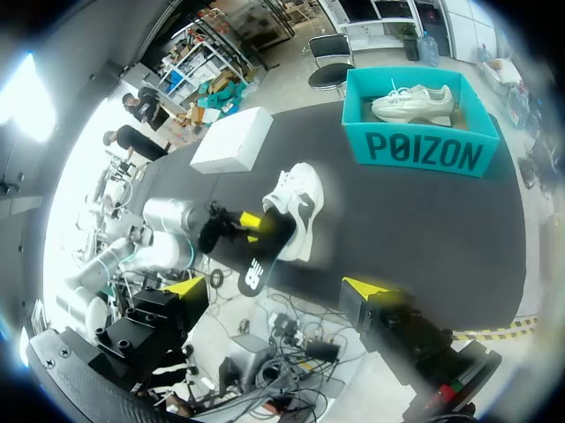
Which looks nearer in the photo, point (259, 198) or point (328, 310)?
point (259, 198)

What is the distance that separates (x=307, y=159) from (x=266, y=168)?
0.551ft

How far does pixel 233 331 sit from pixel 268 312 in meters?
0.500

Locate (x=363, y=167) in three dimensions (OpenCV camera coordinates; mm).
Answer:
(244, -130, 476)

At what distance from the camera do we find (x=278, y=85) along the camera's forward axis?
2.444m

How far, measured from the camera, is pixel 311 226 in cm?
47.4

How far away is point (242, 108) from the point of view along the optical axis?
2.727m

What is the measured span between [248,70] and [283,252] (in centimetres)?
379.0

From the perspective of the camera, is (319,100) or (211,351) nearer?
(211,351)

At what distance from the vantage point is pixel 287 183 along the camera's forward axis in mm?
497

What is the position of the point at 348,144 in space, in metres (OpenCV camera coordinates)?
(0.224, -0.216, 0.528)

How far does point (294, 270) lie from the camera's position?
1.588ft

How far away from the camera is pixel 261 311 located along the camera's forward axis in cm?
121.2

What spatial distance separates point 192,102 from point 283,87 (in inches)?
104.29

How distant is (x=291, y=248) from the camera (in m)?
0.435

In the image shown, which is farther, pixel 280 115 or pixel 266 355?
pixel 266 355

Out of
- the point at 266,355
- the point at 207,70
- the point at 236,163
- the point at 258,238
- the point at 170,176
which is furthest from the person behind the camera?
the point at 207,70

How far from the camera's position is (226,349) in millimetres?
1318

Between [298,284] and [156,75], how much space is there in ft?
18.358

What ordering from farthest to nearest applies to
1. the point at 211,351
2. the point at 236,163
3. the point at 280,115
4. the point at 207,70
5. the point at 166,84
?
the point at 166,84 → the point at 207,70 → the point at 211,351 → the point at 280,115 → the point at 236,163

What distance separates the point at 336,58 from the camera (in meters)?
1.981

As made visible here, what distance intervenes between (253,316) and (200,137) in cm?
332.6

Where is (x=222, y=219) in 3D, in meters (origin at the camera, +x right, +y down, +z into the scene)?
(-0.122, 0.014, 0.411)
